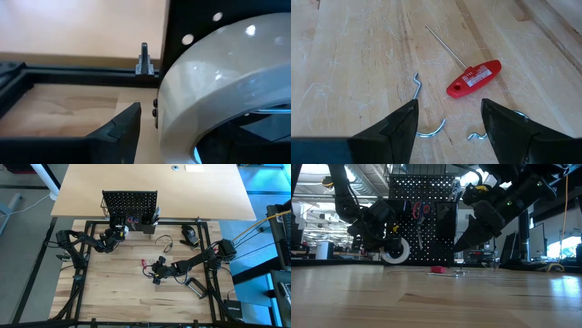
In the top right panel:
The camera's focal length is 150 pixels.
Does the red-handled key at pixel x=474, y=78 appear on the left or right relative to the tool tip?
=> right
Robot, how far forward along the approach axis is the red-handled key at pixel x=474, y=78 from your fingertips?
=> The red-handled key at pixel x=474, y=78: 6.0 centimetres.
